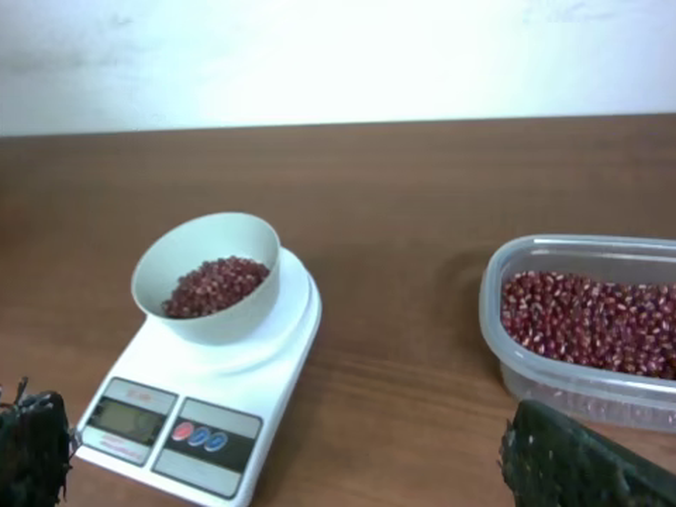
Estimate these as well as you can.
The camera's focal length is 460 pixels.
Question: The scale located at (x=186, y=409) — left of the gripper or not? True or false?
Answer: true

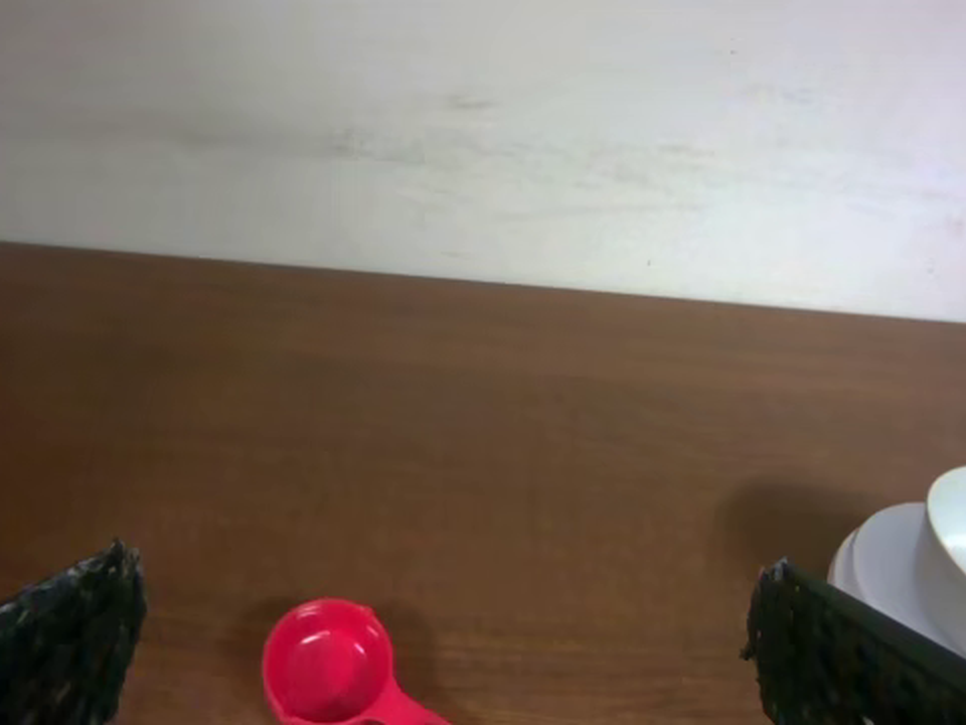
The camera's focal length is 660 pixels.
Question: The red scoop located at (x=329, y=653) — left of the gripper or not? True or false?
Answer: true

